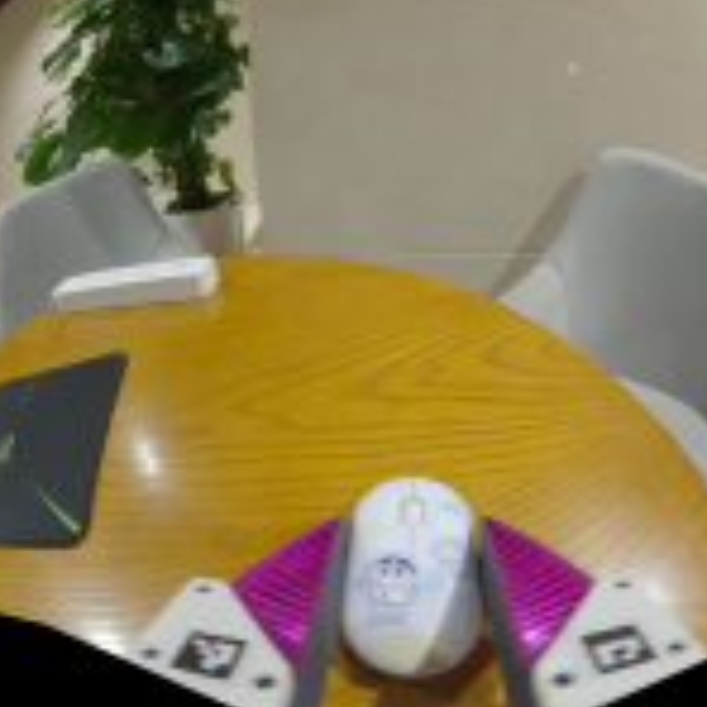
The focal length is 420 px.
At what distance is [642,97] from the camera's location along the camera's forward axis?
0.663 meters

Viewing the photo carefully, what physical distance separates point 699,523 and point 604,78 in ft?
3.065

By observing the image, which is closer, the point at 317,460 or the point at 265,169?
the point at 317,460

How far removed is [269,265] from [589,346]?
660 mm

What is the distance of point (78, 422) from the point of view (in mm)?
276

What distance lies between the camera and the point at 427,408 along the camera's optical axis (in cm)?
27.2

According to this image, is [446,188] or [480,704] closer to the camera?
[480,704]

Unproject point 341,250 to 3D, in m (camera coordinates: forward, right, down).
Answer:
(0.908, -0.030, -0.227)

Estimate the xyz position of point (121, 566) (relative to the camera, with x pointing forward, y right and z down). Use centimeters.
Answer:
(18.4, -13.6, 11.5)

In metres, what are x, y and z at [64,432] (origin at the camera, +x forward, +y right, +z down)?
(0.268, -0.236, 0.059)

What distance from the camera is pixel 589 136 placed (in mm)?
740

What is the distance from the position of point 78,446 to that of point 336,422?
20.0 centimetres

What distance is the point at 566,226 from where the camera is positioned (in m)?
0.731

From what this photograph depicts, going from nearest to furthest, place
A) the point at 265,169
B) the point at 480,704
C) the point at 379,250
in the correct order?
1. the point at 480,704
2. the point at 265,169
3. the point at 379,250

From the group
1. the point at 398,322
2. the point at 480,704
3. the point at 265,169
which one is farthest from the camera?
the point at 265,169

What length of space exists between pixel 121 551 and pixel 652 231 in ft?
3.058

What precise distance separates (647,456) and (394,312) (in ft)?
0.791

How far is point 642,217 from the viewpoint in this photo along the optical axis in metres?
0.657

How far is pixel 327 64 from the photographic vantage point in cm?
66.7

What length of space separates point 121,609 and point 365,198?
32.68 inches

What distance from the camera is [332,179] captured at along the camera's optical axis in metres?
0.813

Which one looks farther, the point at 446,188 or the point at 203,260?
the point at 446,188

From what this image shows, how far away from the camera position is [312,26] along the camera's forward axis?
24.21 inches
